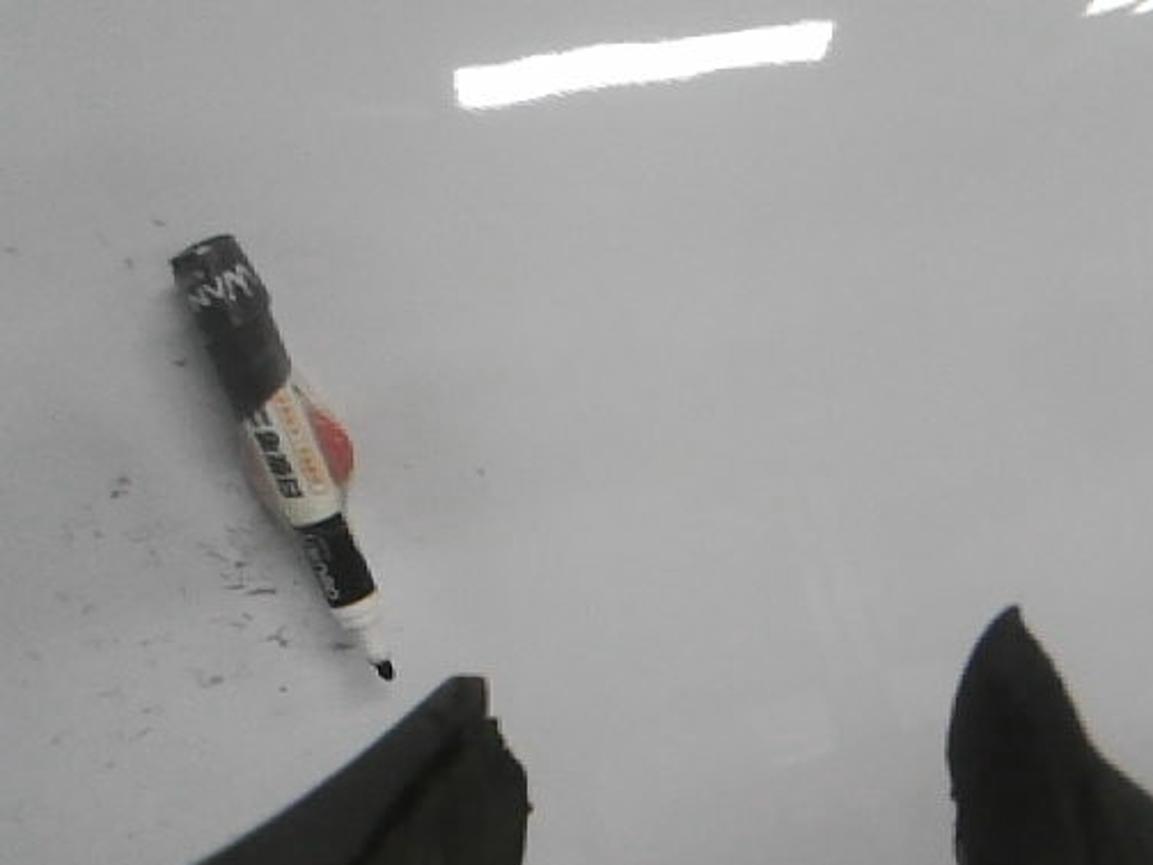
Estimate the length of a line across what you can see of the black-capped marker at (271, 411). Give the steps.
Real size ≈ 13.0 cm
Edges: (205, 242), (371, 665)
Size in the image = √((371 − 205)² + (665 − 242)²) = 454 px
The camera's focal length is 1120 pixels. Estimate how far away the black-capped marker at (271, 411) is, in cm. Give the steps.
Distance = focal length × real size / size in the image = 1120 × 13.0 / 454 = 32.1 cm
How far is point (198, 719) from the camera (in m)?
0.35
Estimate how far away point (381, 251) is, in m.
0.33
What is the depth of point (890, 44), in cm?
34.9
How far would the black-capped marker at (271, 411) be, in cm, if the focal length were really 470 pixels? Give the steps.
Distance = focal length × real size / size in the image = 470 × 13.0 / 454 = 13.5 cm
